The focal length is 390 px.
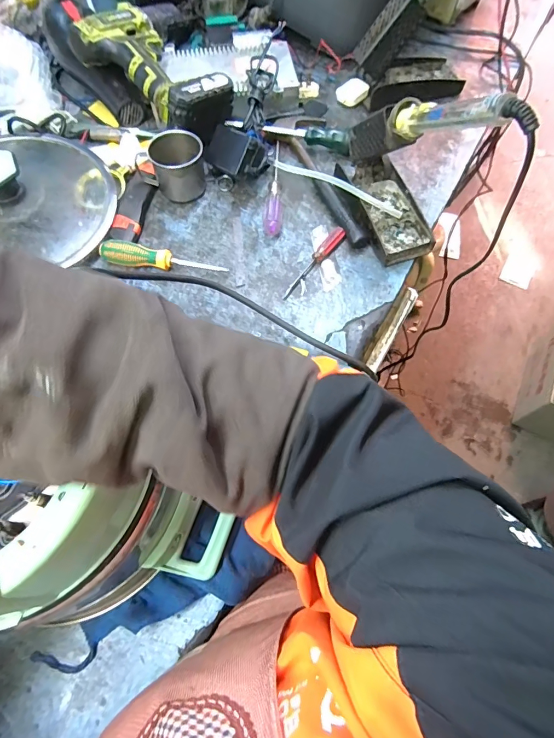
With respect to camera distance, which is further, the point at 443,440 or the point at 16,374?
the point at 443,440

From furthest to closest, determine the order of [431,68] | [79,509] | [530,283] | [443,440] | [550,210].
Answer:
[550,210] > [530,283] > [443,440] > [431,68] > [79,509]

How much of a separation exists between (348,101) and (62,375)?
2.169 ft

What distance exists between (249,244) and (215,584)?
0.391 meters

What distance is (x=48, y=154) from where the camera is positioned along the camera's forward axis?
0.545 m

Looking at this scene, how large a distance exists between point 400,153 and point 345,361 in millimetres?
362

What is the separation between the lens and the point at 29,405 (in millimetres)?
158

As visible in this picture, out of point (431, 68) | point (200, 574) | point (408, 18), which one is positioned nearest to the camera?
point (200, 574)

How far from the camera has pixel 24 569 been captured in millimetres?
208

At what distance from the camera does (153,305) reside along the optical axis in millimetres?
189

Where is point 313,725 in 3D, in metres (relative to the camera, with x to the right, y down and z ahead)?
(0.016, 0.151, 0.165)

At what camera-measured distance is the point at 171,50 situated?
0.613 metres

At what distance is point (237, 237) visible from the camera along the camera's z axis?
0.514 metres

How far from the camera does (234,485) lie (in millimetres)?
206

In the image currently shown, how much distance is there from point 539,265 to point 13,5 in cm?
171.5

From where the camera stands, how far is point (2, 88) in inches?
22.94

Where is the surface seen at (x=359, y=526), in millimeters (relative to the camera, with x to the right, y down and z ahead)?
(39, 74, 184)

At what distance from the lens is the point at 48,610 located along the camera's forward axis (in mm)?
258

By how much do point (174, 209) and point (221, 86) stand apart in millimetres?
173

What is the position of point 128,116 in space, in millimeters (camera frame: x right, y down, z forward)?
(-224, -383, 589)

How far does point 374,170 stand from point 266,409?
450mm

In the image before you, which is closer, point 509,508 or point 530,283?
point 509,508
